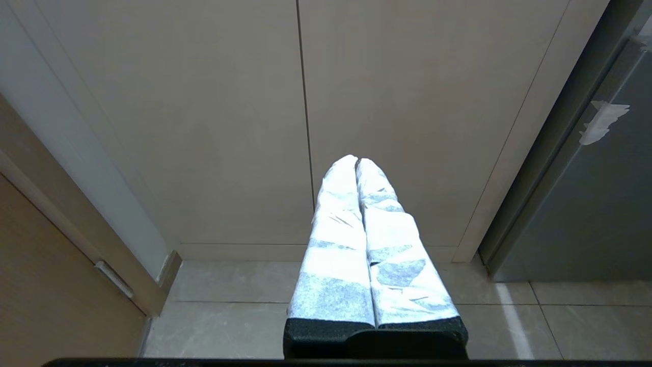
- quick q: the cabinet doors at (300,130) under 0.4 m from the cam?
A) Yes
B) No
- B)
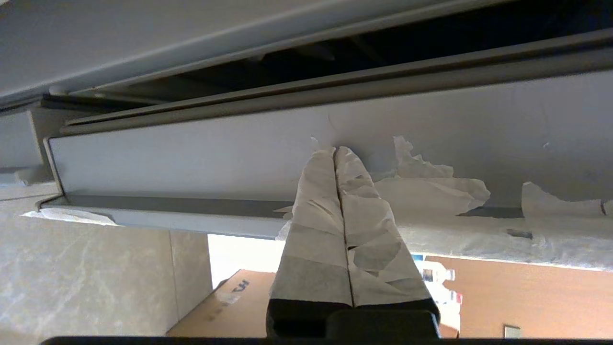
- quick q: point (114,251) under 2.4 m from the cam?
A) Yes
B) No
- A)
